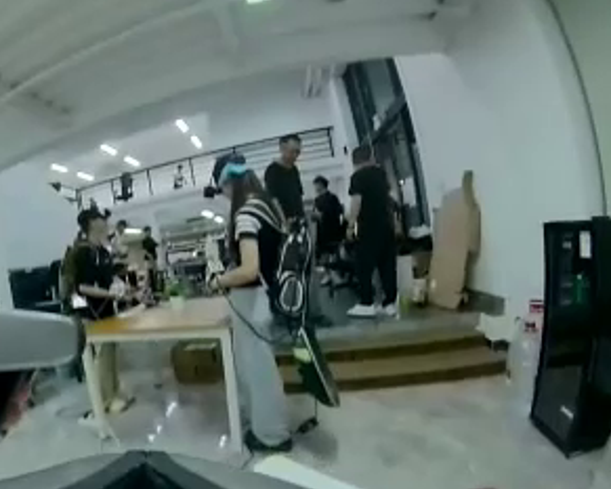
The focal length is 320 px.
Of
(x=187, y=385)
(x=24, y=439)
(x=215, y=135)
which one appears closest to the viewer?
(x=24, y=439)

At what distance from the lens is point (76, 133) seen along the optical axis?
282.3cm

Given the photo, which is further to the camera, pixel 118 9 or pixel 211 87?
pixel 211 87

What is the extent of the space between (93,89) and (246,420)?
10.949 ft

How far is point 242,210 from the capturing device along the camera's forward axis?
153.3cm

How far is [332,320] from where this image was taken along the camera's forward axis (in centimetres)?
357.7

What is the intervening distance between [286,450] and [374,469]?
480 mm

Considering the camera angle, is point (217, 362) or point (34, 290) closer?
point (217, 362)

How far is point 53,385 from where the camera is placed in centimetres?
245.1

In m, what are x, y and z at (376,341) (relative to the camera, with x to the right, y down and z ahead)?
(0.645, 0.803, 2.849)

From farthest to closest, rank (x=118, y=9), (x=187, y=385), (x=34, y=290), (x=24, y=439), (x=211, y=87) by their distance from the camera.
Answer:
(x=34, y=290)
(x=211, y=87)
(x=187, y=385)
(x=118, y=9)
(x=24, y=439)

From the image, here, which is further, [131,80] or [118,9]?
[131,80]

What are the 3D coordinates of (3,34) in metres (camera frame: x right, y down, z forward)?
(-1.879, -1.677, 1.396)

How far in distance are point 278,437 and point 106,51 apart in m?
3.18

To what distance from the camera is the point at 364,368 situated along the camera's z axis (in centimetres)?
255.8

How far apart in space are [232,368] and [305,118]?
6.42m

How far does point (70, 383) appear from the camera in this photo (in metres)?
2.56

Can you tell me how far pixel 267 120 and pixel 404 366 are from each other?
5.62m

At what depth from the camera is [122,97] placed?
2.77 meters

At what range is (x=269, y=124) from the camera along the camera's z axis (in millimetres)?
6729

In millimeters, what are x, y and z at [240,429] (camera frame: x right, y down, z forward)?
(-290, 1022, 1587)

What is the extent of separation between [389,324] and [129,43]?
3.44m

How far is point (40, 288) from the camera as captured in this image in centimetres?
367.2
